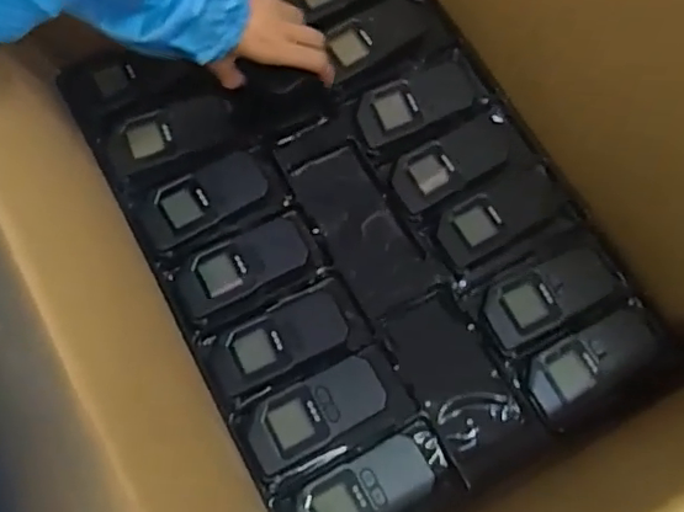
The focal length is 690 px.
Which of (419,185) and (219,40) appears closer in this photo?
(219,40)

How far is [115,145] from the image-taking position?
627 mm

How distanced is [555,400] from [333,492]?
7.58 inches

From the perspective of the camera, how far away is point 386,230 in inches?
24.40

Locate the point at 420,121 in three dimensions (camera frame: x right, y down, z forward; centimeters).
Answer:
(7.3, -12.5, 63.8)

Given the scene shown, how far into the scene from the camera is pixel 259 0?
21.89 inches

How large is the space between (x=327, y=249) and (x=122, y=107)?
228 millimetres

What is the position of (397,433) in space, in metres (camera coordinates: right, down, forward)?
(0.044, 0.141, 0.545)

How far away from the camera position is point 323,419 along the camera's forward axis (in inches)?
21.39

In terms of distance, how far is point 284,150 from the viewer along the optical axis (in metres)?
0.637

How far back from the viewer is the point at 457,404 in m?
0.565

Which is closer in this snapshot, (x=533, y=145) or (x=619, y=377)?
(x=619, y=377)

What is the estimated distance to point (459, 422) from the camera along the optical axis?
0.564 metres

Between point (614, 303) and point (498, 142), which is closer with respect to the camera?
point (614, 303)

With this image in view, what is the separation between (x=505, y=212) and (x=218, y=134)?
0.271 m

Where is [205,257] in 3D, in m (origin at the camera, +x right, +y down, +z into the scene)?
(-0.117, 0.002, 0.590)

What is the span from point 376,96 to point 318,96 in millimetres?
54

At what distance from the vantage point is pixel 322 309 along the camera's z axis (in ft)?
1.903

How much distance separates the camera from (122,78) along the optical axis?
2.095 feet

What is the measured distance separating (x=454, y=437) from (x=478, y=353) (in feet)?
0.239

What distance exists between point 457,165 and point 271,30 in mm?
203
